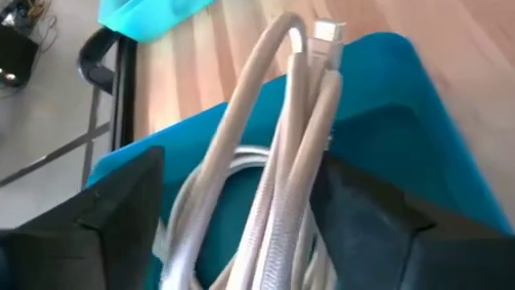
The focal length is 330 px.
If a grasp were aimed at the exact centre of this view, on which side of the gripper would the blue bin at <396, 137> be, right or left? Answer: right
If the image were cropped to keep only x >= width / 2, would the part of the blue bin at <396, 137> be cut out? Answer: no
